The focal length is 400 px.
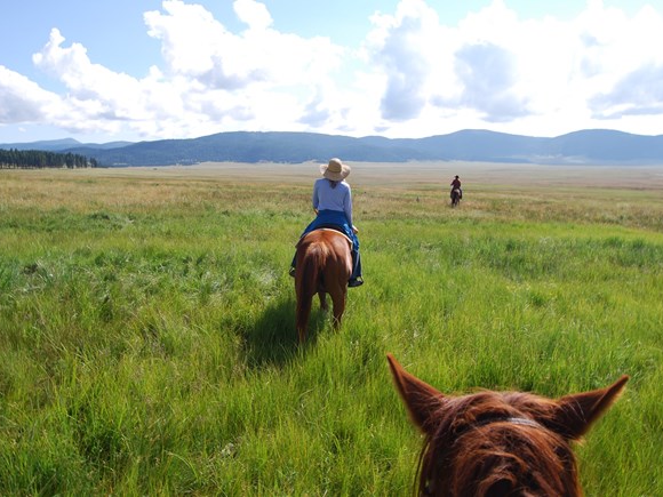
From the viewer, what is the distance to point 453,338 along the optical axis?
14.6ft

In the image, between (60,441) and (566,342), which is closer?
(60,441)

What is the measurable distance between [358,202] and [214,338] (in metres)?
24.2

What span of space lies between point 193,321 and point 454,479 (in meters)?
4.05

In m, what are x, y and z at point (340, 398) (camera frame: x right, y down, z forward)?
(0.07, 1.18, 3.14)

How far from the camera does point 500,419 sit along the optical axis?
1.24m

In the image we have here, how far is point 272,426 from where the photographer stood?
113 inches

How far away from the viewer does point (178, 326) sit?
14.5 ft

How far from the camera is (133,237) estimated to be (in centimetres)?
1126

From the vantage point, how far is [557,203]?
31.7 metres

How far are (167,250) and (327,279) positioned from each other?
5.39m

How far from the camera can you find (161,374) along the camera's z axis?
3339 mm

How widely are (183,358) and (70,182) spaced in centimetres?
4526

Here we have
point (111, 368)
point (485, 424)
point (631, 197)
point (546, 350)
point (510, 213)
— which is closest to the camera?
point (485, 424)

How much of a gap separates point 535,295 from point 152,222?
14.2 meters

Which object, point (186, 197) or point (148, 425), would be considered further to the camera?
point (186, 197)

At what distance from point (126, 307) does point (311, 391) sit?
2.94 metres

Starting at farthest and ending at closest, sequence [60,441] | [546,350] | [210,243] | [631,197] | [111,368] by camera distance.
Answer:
[631,197] → [210,243] → [546,350] → [111,368] → [60,441]

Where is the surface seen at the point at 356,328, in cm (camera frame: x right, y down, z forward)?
(29, 93, 463)

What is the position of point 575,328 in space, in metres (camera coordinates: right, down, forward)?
(2.98, 0.98, 4.83)

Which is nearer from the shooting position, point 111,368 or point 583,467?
point 583,467

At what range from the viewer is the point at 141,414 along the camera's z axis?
2.78m

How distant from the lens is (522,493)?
3.39 ft
